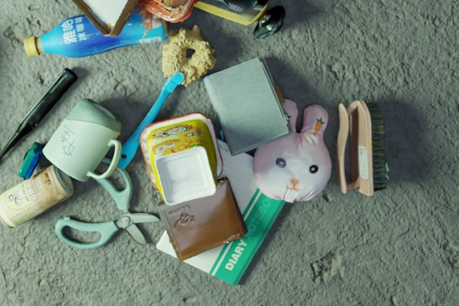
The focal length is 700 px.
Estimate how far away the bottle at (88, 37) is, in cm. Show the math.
Edges: (24, 48), (163, 21)
Actual size across the line of sight: about 21.4 cm
Apparent size = sqrt((163 - 24)^2 + (48 - 21)^2) = 142 px
Distance = focal length * actual size / apparent size = 700 * 21.4 / 142 = 105.5 cm
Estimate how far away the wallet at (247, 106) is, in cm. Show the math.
Edges: (233, 66), (262, 145)
Actual size across the line of sight: about 13.0 cm
Apparent size = sqrt((262 - 233)^2 + (145 - 66)^2) = 84 px
Distance = focal length * actual size / apparent size = 700 * 13.0 / 84 = 108.3 cm
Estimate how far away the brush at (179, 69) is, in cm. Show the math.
Edges: (214, 52), (118, 163)
Actual size across the line of sight: about 22.8 cm
Apparent size = sqrt((214 - 118)^2 + (163 - 52)^2) = 147 px
Distance = focal length * actual size / apparent size = 700 * 22.8 / 147 = 108.6 cm
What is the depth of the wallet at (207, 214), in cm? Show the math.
Edges: (167, 233), (238, 205)
Actual size across the line of sight: about 12.1 cm
Apparent size = sqrt((238 - 167)^2 + (233 - 205)^2) = 76 px
Distance = focal length * actual size / apparent size = 700 * 12.1 / 76 = 111.4 cm
